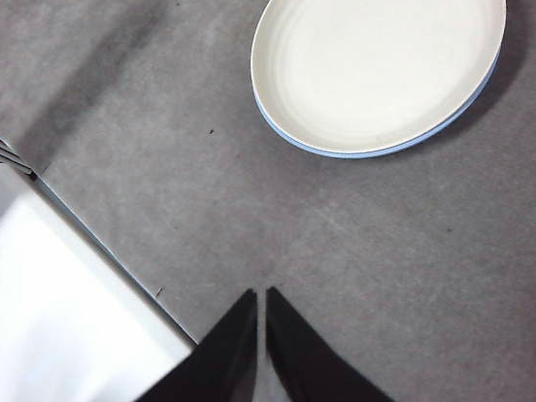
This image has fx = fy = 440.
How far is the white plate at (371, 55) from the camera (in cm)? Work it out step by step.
True span: about 19.8 cm
Opposite edges: (251, 61), (494, 61)
Span in the image = 494 - 251 = 243 px
Distance = focal length * true span / span in the image = 440 * 19.8 / 243 = 35.9 cm
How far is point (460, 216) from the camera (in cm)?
31.0
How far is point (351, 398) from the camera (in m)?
0.071
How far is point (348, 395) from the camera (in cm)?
7.2
